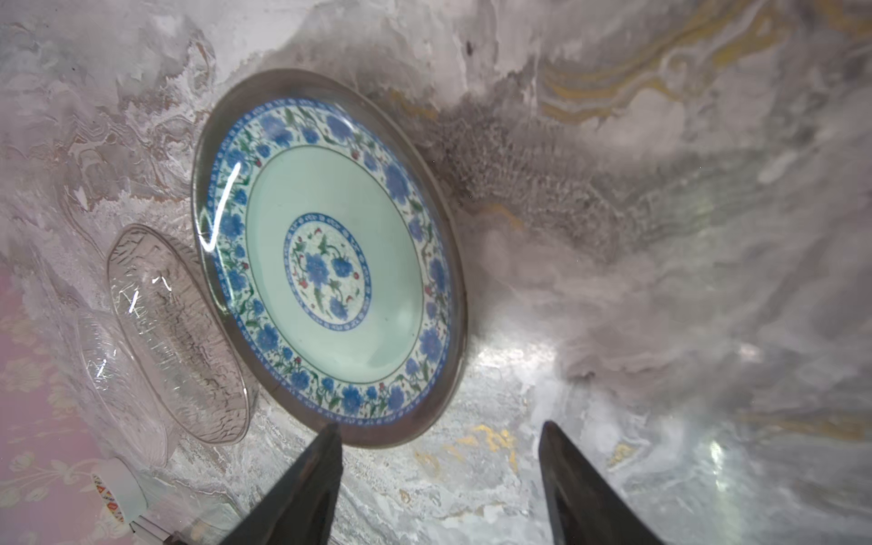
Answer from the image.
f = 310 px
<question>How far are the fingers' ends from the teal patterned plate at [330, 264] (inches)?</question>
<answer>3.4 in.</answer>
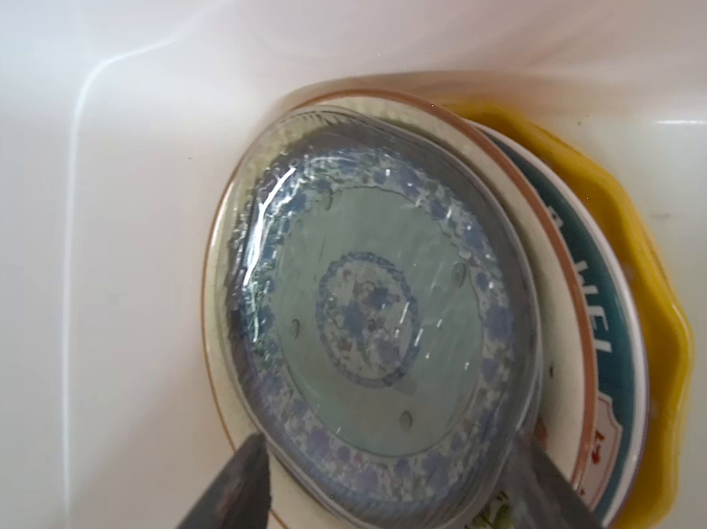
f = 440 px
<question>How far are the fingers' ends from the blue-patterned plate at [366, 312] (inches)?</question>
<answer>4.0 in.</answer>
